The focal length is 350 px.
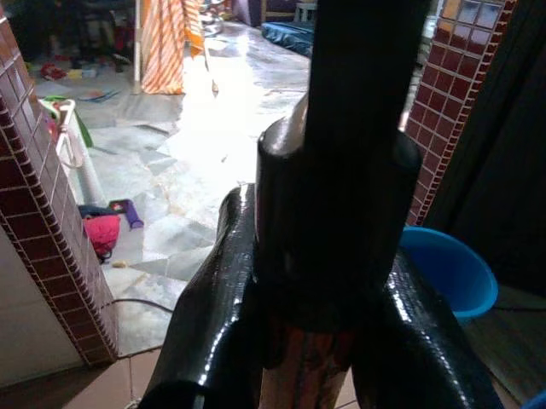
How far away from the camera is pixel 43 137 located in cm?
59.1

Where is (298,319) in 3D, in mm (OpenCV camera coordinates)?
(4, 21, 61)

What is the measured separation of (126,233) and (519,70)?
1.195 m

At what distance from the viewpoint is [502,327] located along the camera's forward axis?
3.160ft

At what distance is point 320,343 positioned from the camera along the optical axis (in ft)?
0.209

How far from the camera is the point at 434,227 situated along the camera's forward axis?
1.022m

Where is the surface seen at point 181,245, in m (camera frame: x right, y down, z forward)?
(-0.311, 0.147, 1.167)

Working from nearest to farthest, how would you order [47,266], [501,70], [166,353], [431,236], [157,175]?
[166,353] → [47,266] → [501,70] → [431,236] → [157,175]

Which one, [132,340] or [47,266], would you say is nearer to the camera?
[47,266]

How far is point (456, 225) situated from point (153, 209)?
3.376 feet

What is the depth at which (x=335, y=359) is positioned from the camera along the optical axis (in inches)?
2.65

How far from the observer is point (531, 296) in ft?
3.457

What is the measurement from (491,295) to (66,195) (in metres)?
0.910

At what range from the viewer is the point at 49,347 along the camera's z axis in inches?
30.07

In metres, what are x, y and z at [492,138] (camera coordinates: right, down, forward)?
(0.536, -0.156, 0.852)

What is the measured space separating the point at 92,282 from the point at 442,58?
3.114ft

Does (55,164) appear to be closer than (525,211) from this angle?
Yes

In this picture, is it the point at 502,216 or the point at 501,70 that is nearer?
the point at 501,70

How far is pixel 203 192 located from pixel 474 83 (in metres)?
0.997

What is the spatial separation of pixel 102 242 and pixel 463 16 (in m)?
1.133

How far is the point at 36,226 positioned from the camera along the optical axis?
0.553 metres

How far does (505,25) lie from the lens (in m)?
0.689

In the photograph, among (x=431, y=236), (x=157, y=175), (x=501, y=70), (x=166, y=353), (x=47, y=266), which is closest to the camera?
(x=166, y=353)
